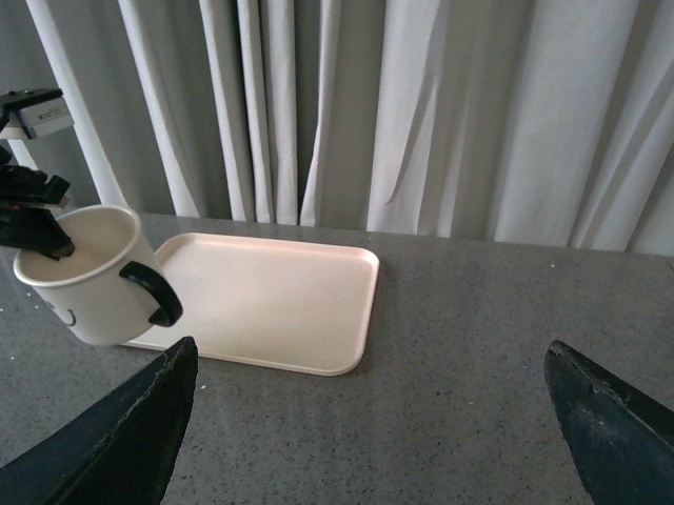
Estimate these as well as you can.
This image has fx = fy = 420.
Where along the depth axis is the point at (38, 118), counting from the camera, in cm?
29.6 centimeters
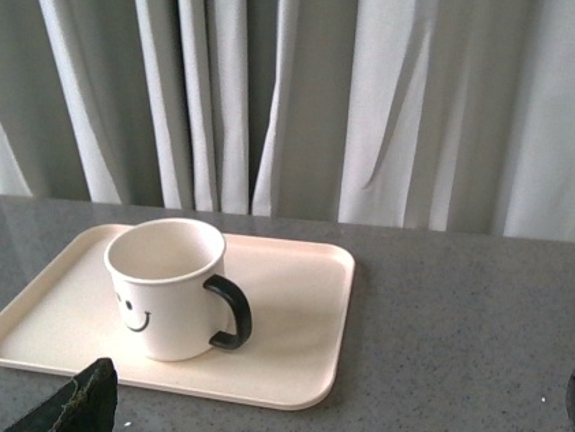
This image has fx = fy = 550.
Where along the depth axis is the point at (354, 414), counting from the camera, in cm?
38.8 centimeters
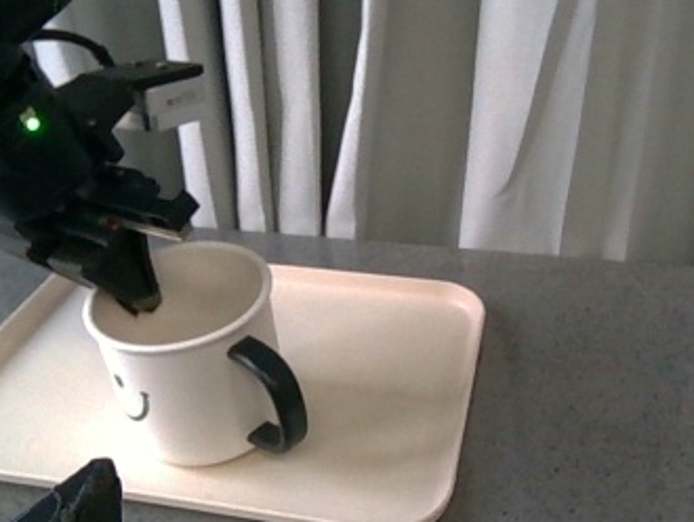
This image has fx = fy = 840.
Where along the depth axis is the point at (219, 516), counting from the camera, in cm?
41.1 centimeters
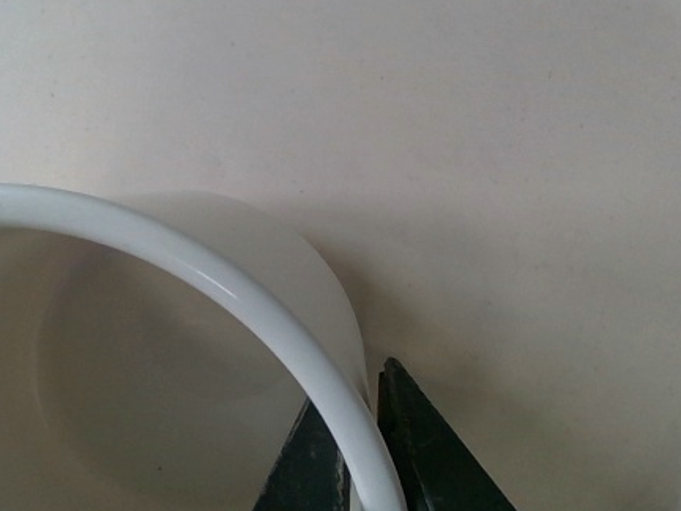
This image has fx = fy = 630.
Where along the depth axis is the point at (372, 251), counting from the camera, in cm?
15.8 centimeters
